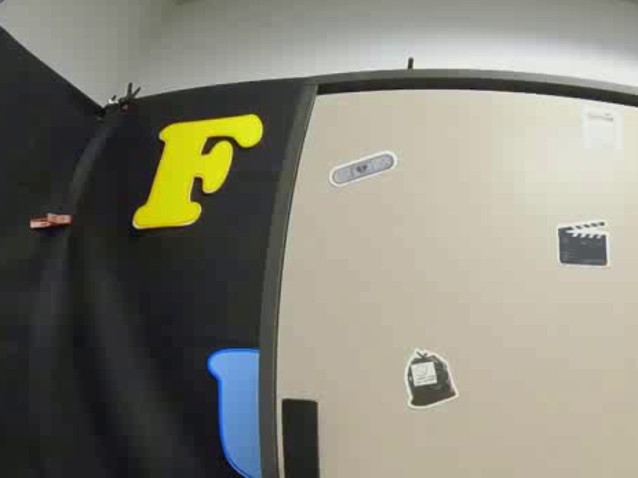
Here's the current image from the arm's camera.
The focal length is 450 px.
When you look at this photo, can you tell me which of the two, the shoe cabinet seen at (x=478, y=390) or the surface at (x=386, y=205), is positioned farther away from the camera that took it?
The surface at (x=386, y=205).
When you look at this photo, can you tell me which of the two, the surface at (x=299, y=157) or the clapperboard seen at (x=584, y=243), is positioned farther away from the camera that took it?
The surface at (x=299, y=157).
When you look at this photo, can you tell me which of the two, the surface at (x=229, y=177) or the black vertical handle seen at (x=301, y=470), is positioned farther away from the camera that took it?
The surface at (x=229, y=177).
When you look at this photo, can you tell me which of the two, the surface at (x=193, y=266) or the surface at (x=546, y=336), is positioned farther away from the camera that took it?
The surface at (x=193, y=266).
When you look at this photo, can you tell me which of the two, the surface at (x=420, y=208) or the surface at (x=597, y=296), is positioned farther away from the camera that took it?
The surface at (x=420, y=208).
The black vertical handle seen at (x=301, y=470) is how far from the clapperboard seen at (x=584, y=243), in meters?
0.342m.
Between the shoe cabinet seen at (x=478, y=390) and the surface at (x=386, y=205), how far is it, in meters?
0.203m.
